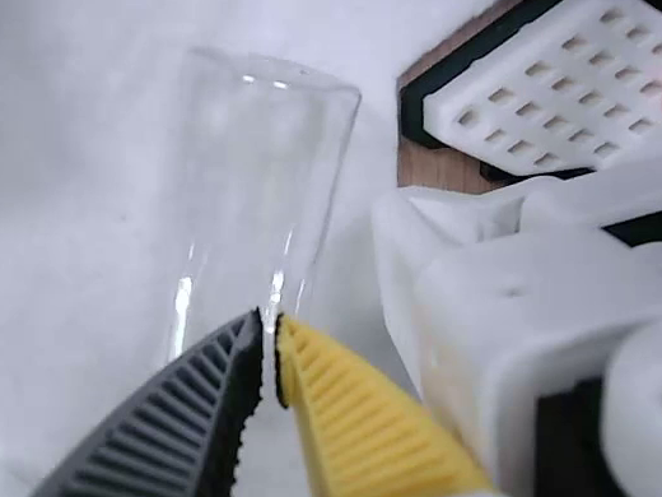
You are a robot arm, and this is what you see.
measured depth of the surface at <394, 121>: 17 centimetres
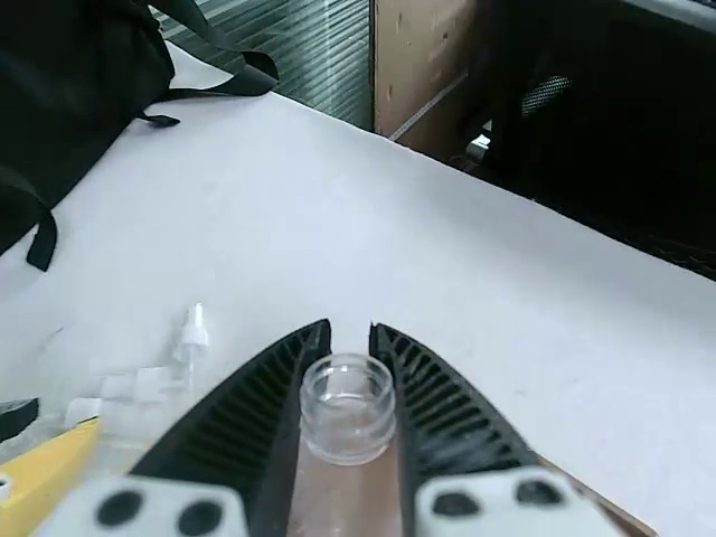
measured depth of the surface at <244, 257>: 43 centimetres
